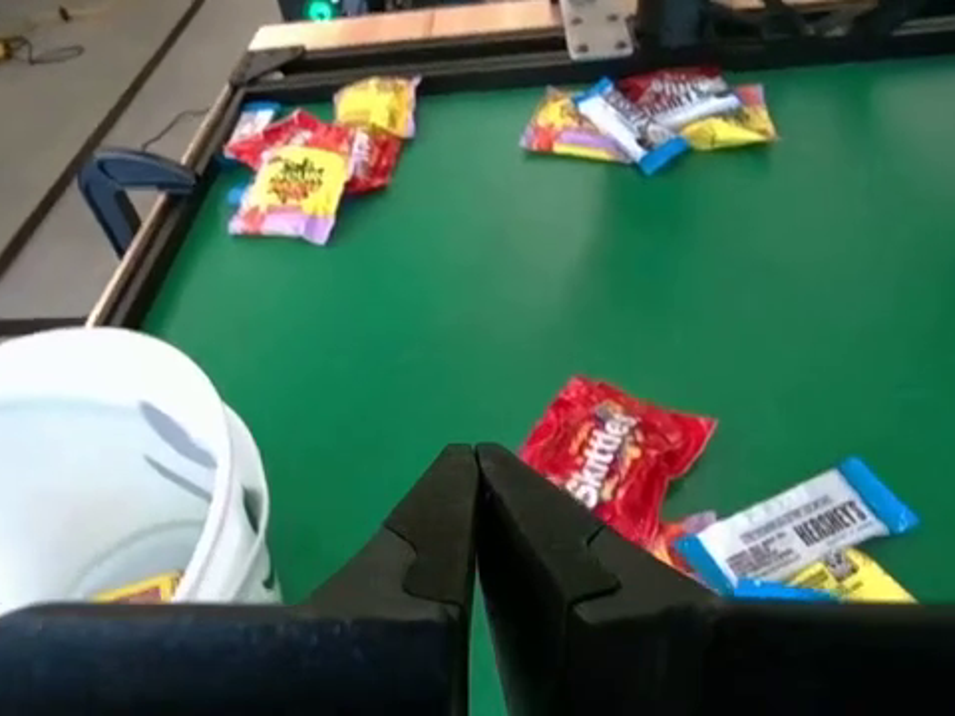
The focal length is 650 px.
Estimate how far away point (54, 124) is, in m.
2.618
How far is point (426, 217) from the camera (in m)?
0.439
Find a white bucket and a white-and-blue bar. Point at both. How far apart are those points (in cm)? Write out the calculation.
White bucket: at (38, 496), depth ≈ 25.8 cm
White-and-blue bar: at (794, 528), depth ≈ 25.5 cm
Gap in the image plane ≈ 30.4 cm
Depth gap = 25.8 − 25.5 = 0.3 cm
Straight-line distance = √(gap in the image plane² + depth gap²) = √(30.4² + 0.3²) = 30.4 cm
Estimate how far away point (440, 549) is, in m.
0.068
